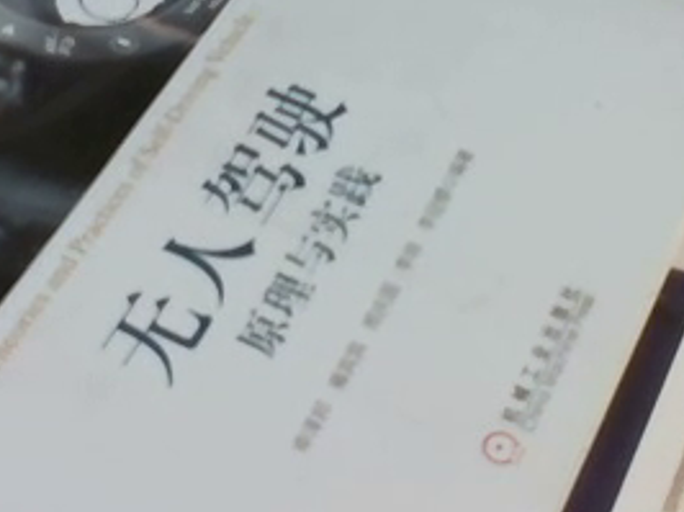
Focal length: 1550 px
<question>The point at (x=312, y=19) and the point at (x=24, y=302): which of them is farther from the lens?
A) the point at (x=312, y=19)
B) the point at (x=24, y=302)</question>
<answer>A</answer>
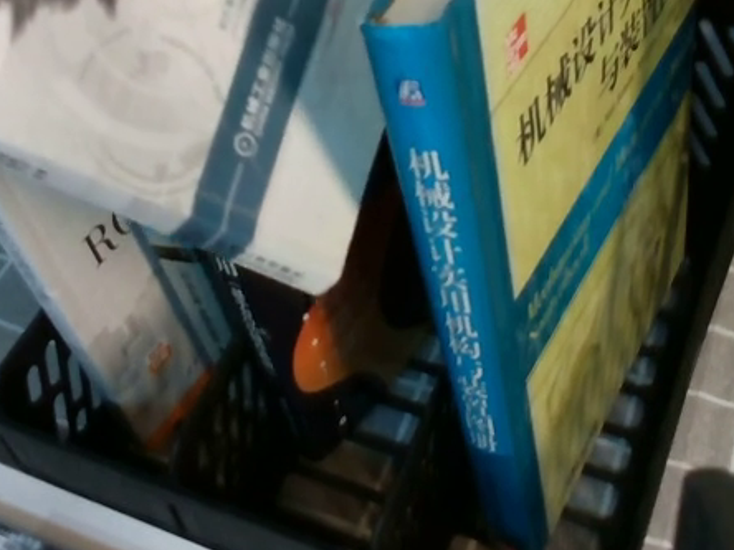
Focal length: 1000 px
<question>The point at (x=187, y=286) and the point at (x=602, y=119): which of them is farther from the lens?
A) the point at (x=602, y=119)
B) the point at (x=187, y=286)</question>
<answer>B</answer>
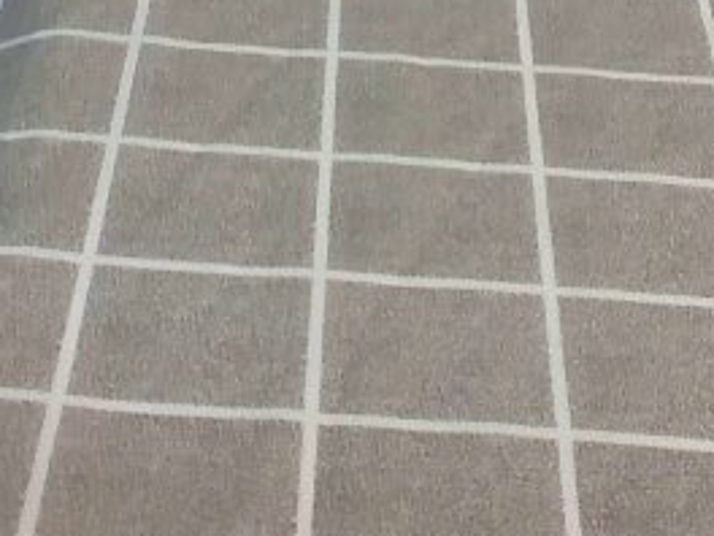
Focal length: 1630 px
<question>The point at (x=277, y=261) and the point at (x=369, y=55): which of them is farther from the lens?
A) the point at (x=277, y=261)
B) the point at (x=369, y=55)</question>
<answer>B</answer>
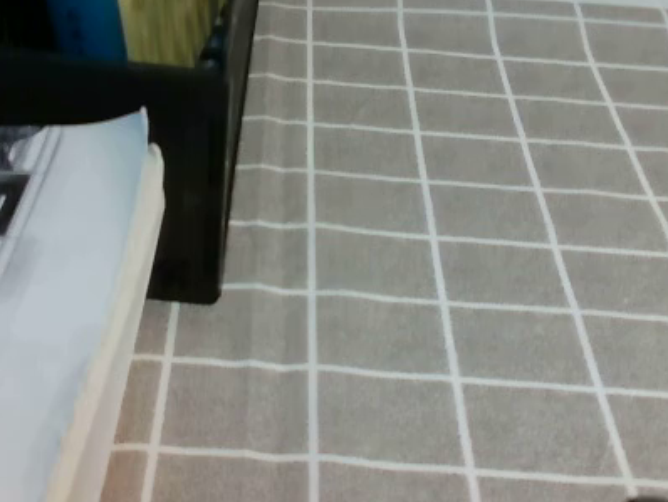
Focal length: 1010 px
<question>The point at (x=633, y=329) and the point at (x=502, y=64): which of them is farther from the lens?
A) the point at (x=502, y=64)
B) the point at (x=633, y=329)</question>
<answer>A</answer>
